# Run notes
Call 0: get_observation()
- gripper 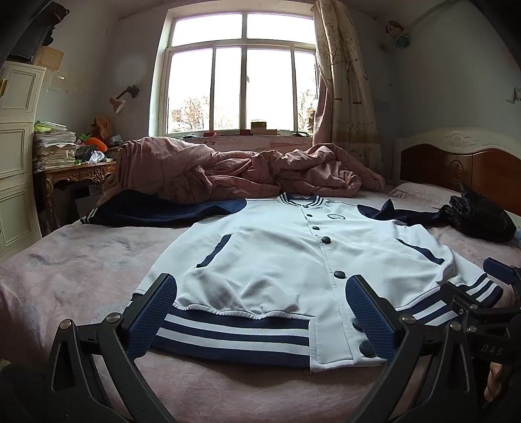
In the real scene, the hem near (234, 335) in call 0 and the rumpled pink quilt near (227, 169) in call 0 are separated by 78.2 centimetres, point to point.
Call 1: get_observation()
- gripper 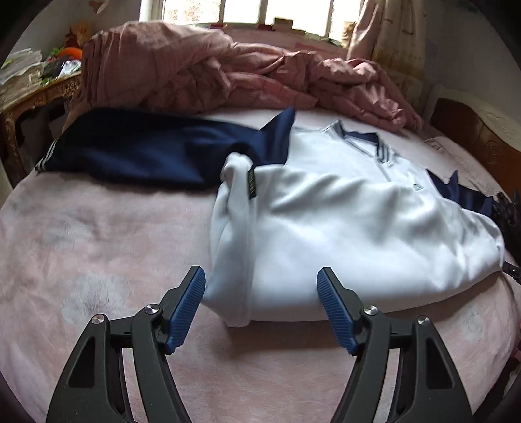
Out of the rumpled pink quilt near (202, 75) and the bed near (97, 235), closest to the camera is the bed.
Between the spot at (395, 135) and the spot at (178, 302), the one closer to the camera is the spot at (178, 302).
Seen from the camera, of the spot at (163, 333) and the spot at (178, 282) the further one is the spot at (178, 282).
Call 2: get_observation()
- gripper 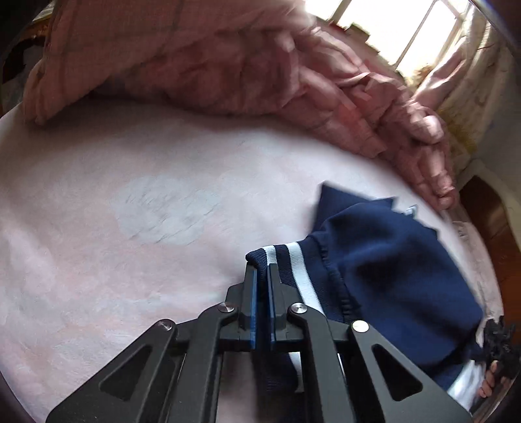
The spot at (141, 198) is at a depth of 12.7 centimetres.
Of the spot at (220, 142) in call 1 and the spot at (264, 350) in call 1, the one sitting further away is the spot at (220, 142) in call 1.
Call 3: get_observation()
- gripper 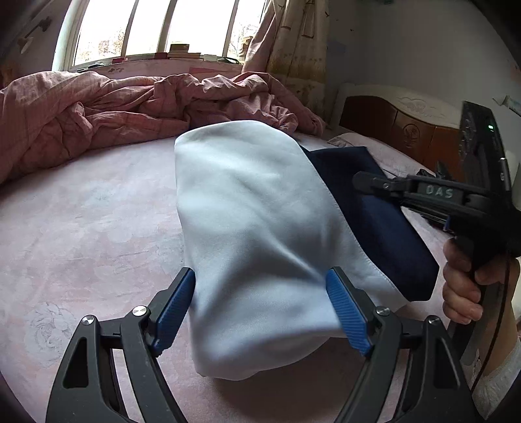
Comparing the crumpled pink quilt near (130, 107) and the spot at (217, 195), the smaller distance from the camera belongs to the spot at (217, 195).
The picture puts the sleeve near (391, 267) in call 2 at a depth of 12.4 centimetres.
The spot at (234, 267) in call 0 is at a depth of 29.1 centimetres.
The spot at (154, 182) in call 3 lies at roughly 30.4 centimetres from the camera.
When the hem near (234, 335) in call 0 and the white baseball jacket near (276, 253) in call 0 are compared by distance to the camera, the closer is the hem.
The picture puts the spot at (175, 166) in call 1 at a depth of 23.6 centimetres.
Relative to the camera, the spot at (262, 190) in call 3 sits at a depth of 13.5 centimetres.
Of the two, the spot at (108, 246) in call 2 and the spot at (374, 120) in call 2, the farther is the spot at (374, 120) in call 2.
